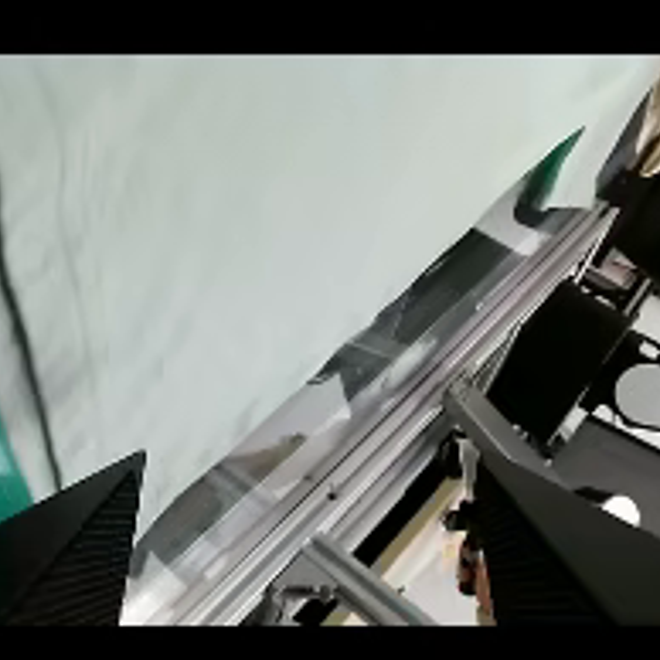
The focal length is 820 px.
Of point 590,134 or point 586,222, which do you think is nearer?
point 590,134

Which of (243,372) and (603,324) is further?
(603,324)

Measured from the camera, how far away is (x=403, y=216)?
0.37m

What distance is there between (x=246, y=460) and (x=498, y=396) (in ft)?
1.35

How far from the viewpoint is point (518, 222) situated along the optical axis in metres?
0.58

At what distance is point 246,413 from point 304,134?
0.14 m

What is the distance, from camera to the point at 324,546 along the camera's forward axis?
0.48m

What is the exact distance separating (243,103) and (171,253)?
48 millimetres

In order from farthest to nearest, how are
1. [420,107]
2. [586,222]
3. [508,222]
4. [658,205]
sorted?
[658,205], [586,222], [508,222], [420,107]

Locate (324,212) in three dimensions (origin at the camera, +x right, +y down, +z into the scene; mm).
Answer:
(-2, -44, 306)

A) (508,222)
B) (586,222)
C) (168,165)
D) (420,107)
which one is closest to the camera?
(168,165)

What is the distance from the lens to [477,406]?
59.4 centimetres

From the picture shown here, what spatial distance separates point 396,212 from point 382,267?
33 mm

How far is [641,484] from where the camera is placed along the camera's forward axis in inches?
67.20

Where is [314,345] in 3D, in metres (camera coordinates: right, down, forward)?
(-0.007, 0.007, 0.374)

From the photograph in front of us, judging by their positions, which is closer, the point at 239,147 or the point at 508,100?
the point at 239,147

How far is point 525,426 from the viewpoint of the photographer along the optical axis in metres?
0.75

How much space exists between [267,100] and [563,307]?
528 millimetres

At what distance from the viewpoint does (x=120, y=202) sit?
211 mm

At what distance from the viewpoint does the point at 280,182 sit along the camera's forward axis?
26.8 centimetres

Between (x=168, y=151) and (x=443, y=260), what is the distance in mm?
313

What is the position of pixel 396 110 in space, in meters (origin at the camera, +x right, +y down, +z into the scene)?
(0.024, -0.081, 0.306)

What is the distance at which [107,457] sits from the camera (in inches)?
10.93
